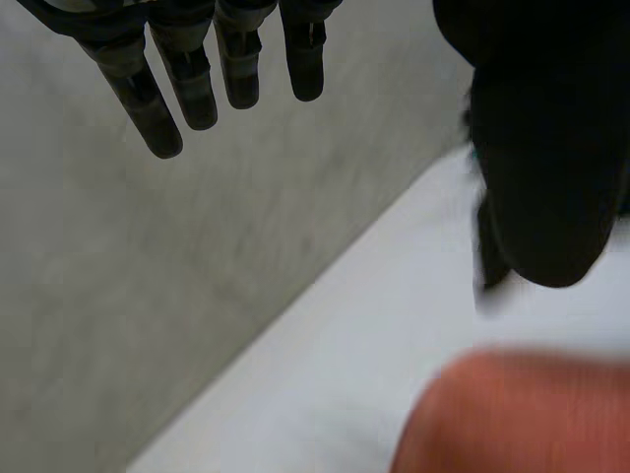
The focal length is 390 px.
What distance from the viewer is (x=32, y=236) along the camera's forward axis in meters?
0.553

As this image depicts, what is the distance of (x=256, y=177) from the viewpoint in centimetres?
73.0

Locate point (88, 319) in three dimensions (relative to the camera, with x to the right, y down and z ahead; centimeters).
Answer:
(-34.4, 12.1, 57.9)

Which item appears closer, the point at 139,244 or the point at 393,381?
the point at 393,381

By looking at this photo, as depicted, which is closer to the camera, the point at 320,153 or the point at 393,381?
the point at 393,381

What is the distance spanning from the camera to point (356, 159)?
849 millimetres

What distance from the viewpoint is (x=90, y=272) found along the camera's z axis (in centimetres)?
58.5

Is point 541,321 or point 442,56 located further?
point 442,56

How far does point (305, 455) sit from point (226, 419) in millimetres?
190

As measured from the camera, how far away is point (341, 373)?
0.445 metres

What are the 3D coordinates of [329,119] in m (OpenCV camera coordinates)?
(0.028, -0.255, 0.821)

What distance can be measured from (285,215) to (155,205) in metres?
0.239

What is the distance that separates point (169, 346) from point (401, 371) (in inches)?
16.14

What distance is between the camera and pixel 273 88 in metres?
0.762

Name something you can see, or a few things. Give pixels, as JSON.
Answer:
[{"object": "orange towel", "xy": [522, 415]}]

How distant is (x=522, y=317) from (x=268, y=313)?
469 millimetres

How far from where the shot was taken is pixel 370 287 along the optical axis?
0.591 metres

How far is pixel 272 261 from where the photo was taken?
733mm
